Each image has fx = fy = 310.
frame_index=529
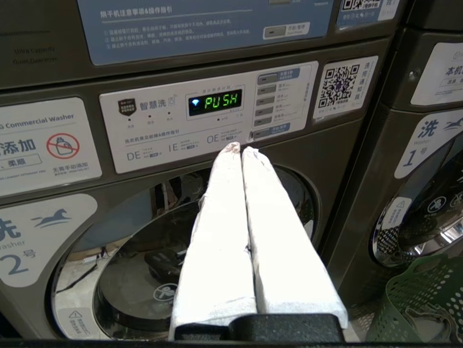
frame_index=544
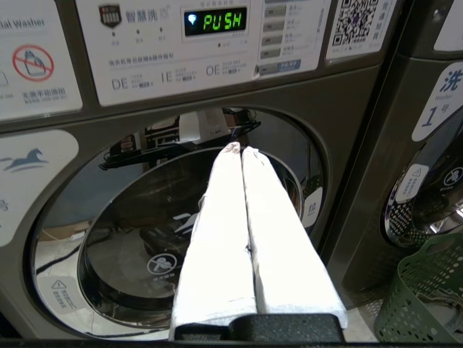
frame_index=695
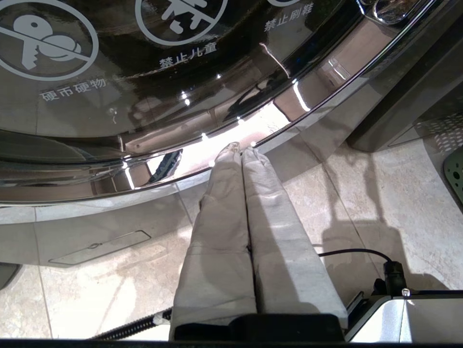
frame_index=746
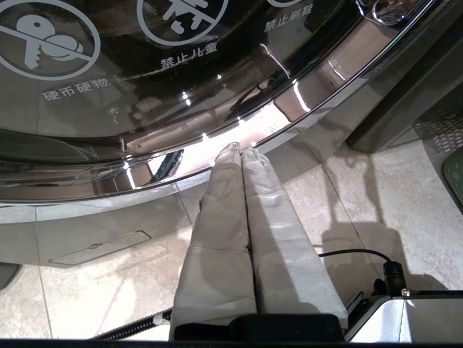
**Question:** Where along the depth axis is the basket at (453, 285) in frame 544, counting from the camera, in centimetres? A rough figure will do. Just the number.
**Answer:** 109

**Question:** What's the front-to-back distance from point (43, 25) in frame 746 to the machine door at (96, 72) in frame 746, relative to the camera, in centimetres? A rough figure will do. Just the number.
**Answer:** 4

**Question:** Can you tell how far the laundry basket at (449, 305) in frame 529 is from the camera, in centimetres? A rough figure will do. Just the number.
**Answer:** 113

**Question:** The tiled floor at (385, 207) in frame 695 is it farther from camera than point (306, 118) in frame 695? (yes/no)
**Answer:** Yes

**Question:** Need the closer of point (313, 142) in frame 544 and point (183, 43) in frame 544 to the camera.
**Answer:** point (183, 43) in frame 544

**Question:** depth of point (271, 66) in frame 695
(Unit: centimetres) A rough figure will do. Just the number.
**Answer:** 27

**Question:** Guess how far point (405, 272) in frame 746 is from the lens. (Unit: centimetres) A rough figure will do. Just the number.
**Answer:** 68

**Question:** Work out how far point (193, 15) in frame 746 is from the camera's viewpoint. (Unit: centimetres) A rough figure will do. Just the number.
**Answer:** 18

